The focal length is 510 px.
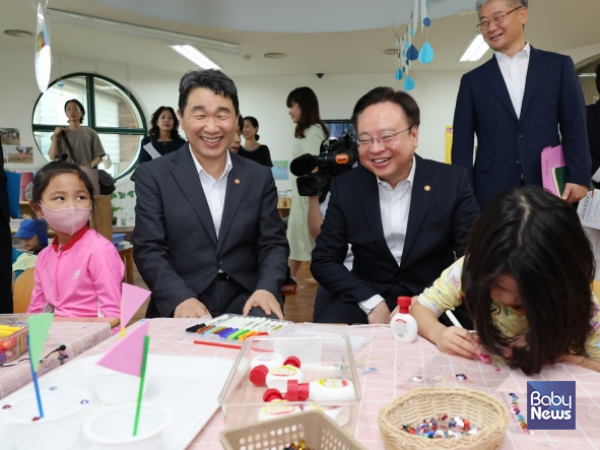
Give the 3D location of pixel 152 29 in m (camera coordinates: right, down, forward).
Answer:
(-1.66, -2.20, 5.77)

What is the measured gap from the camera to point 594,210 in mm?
2650

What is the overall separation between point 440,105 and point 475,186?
262 inches

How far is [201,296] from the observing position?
1.72 m

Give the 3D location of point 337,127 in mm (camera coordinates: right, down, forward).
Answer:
(640, -1660, 8719)

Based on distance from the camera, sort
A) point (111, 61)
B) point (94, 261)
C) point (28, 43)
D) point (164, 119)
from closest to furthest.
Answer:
point (94, 261) < point (164, 119) < point (28, 43) < point (111, 61)

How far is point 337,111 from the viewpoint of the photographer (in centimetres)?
877

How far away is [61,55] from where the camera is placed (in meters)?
7.45

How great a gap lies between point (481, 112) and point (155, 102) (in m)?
7.30

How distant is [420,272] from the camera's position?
5.57 feet

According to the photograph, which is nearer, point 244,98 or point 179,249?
point 179,249

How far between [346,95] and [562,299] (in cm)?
809

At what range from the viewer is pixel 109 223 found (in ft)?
13.1

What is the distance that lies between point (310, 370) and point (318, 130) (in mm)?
3140

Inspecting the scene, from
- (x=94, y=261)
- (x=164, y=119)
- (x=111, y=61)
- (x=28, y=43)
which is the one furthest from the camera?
(x=111, y=61)

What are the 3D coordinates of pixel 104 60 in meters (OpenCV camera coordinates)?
(-3.00, -2.52, 7.84)

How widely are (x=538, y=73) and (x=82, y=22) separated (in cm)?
482

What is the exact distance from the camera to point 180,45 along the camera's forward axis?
20.9ft

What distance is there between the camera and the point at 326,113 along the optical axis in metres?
8.81

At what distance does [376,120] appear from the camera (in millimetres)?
1648

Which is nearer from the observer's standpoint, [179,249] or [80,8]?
[179,249]

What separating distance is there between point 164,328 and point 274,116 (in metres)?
7.99

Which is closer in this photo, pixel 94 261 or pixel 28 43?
pixel 94 261
